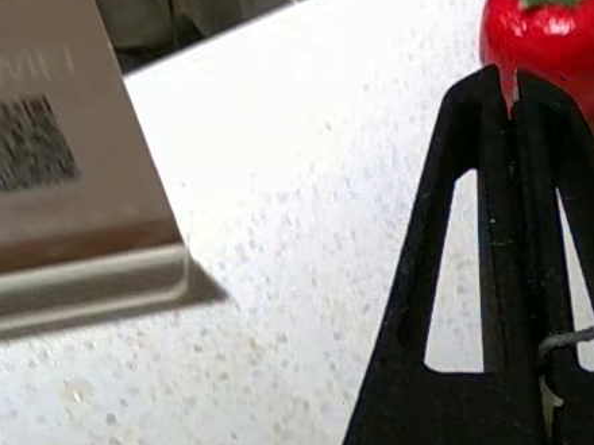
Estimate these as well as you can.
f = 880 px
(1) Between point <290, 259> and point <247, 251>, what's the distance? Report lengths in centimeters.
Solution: 2.0 cm.
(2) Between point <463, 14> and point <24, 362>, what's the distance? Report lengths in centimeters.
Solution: 28.7 cm.
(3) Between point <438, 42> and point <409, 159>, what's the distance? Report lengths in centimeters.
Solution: 9.2 cm.
